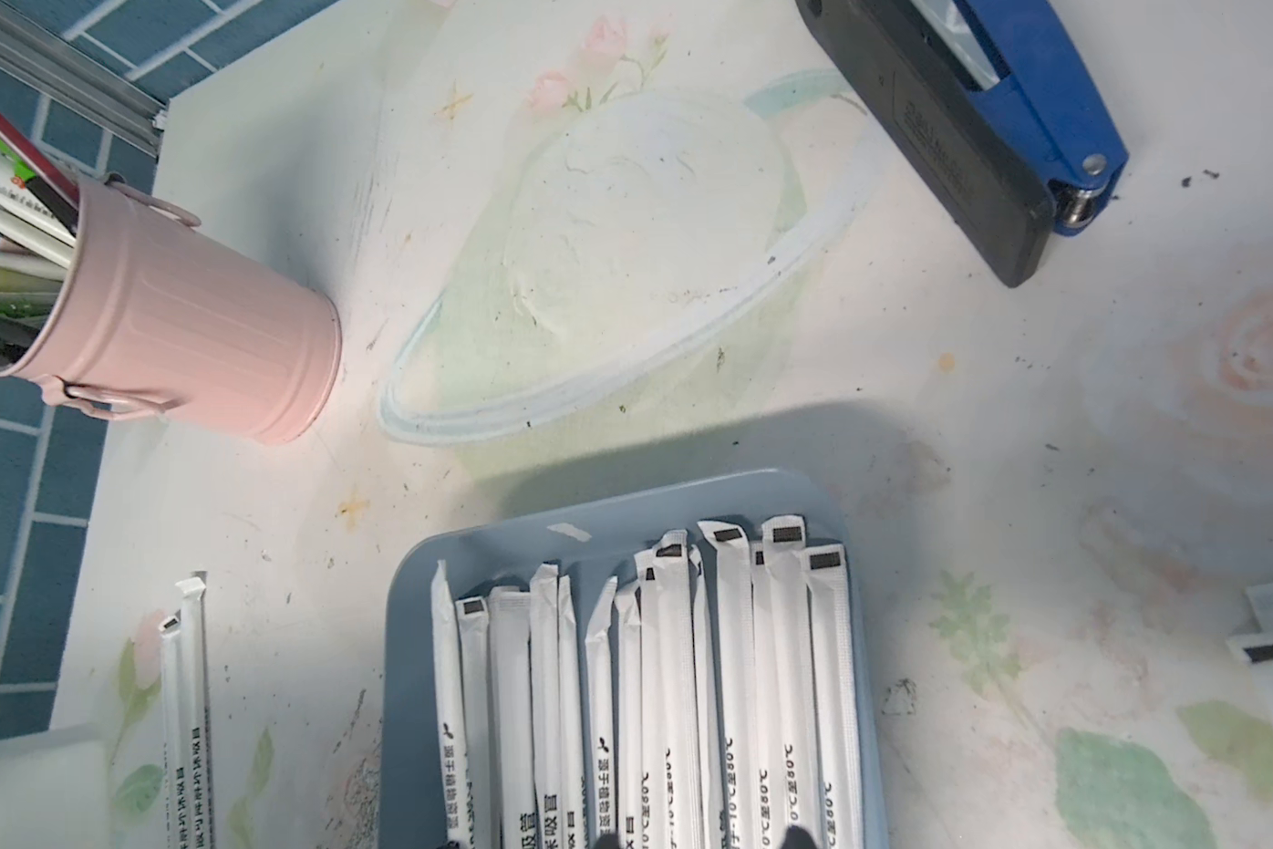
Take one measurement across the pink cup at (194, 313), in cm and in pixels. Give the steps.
True span ≈ 8.7 cm
Opposite edges: (148, 417), (225, 247)
Span in the image = √((225 - 148)² + (417 - 247)²) = 187 px
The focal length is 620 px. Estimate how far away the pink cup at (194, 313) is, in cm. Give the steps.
Distance = focal length · true span / span in the image = 620 · 8.7 / 187 = 28.8 cm
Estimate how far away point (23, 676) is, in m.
0.488
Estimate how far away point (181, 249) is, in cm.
29.1
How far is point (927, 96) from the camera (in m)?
0.196
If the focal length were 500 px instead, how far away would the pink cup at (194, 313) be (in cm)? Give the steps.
Distance = focal length · true span / span in the image = 500 · 8.7 / 187 = 23.3 cm
